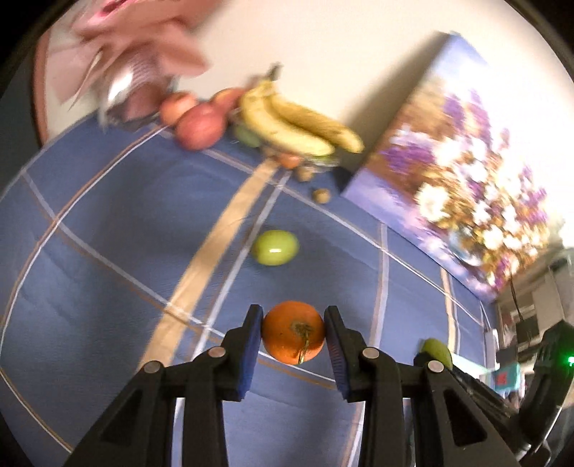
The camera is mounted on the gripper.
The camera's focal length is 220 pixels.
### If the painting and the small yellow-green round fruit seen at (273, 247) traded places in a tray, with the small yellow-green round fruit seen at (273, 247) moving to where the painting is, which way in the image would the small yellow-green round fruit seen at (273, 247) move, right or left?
Right

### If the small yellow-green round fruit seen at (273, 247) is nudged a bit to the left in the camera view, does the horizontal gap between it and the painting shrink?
No

